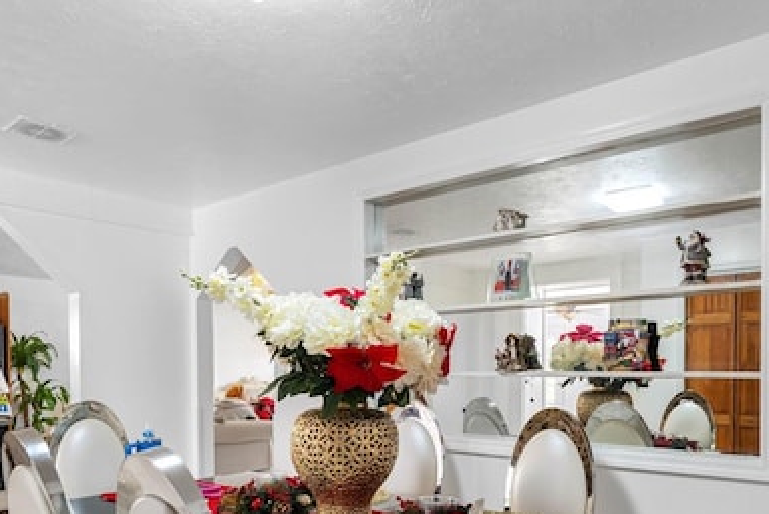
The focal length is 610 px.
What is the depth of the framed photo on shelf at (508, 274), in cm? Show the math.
Opposite edges: (510, 256), (510, 299)
Physical span ≈ 22.0 cm
Span in the image = 299 - 256 = 43 px
Distance = focal length × physical span / span in the image = 610 × 22.0 / 43 = 312.1 cm
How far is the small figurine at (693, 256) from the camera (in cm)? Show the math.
Opposite edges: (692, 231), (702, 282)
Physical span ≈ 20.9 cm
Span in the image = √((702 - 692)² + (282 - 231)²) = 52 px
Distance = focal length × physical span / span in the image = 610 × 20.9 / 52 = 245.2 cm
